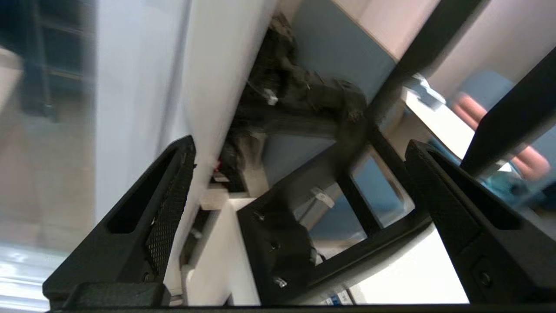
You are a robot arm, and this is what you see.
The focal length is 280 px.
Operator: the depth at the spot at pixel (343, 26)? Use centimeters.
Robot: 120.8 cm.
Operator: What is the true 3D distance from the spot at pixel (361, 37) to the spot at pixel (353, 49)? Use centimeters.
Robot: 5.6 cm.
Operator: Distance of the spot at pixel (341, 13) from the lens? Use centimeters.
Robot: 122.5 cm.
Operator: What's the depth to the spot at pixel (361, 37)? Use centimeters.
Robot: 118.0 cm.
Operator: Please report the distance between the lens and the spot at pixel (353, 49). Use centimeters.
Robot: 118.5 cm.
